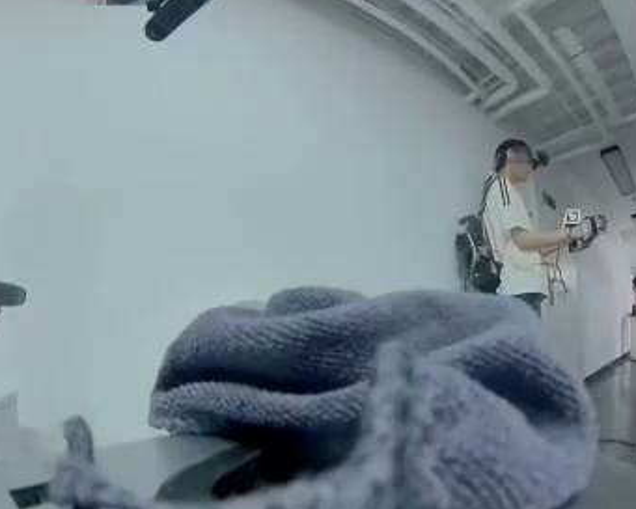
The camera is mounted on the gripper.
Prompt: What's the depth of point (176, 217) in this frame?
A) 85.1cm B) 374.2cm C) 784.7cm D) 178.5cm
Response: A)

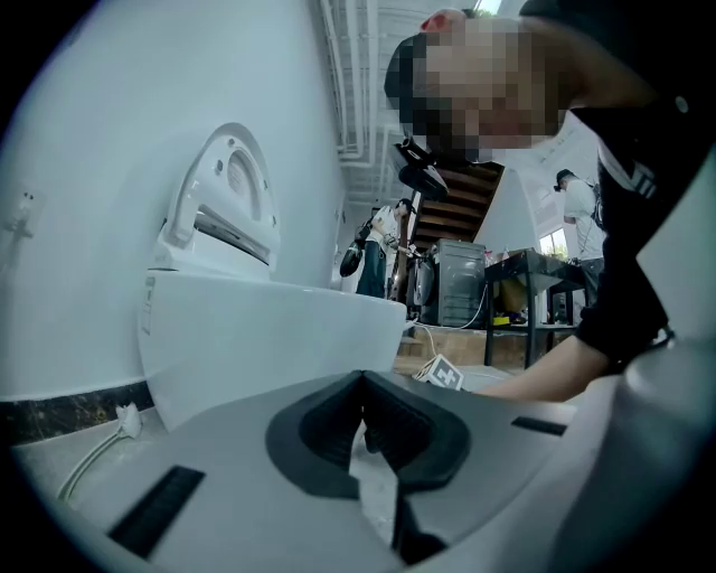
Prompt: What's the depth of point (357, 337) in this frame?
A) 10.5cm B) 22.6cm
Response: B)

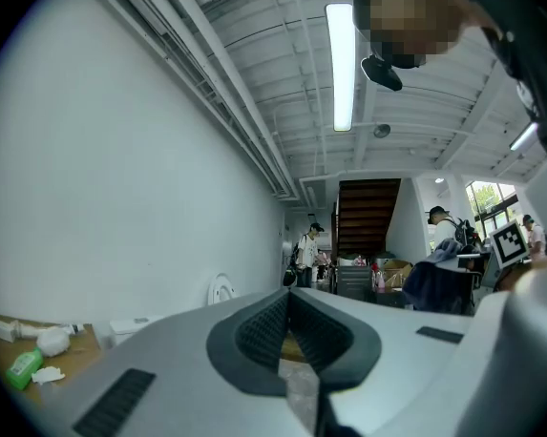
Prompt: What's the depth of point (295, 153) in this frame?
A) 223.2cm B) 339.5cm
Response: A)

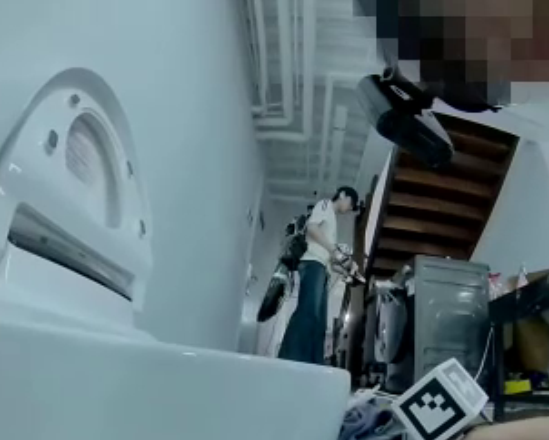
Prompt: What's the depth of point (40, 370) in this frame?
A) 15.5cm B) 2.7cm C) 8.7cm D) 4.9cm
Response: A)

